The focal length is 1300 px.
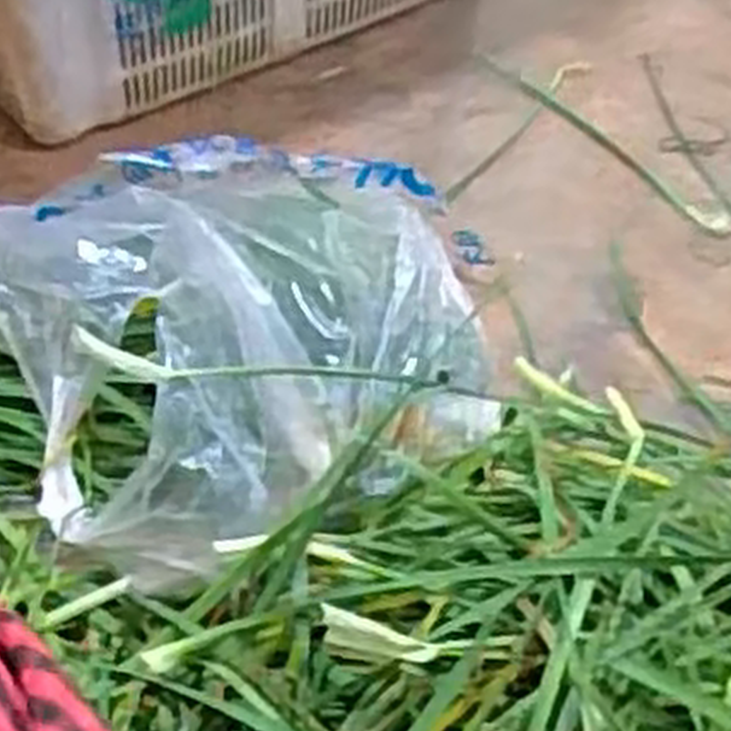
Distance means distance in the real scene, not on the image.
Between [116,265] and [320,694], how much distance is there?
314mm

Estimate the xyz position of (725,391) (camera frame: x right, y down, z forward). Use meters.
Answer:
(0.284, 0.019, 1.090)

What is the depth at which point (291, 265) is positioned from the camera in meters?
0.894

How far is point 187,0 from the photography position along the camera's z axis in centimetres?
129.4

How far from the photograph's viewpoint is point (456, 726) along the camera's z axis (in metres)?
0.639

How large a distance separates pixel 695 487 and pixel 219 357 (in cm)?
28.1

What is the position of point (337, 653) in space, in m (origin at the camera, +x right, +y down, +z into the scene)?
(-0.016, 0.146, 0.675)

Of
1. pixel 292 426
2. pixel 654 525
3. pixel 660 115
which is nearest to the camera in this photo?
pixel 654 525

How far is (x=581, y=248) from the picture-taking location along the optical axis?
1.223m

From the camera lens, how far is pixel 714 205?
1240mm

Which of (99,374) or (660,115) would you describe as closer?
(99,374)

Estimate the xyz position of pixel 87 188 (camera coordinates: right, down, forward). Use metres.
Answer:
(-0.196, -0.125, 0.895)

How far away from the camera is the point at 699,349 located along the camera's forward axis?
1.120 metres

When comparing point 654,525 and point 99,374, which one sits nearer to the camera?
point 654,525

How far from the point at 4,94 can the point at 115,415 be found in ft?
2.015

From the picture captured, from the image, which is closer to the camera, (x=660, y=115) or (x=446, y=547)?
(x=446, y=547)

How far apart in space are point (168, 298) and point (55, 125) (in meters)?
0.650

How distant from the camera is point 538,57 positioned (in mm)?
1480

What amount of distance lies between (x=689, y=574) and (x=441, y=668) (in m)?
0.136

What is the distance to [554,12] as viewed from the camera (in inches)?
59.54

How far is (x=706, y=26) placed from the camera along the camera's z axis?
1.497m

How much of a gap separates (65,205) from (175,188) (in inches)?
3.46

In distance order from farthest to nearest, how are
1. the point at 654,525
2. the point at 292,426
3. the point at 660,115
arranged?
the point at 660,115 > the point at 292,426 > the point at 654,525
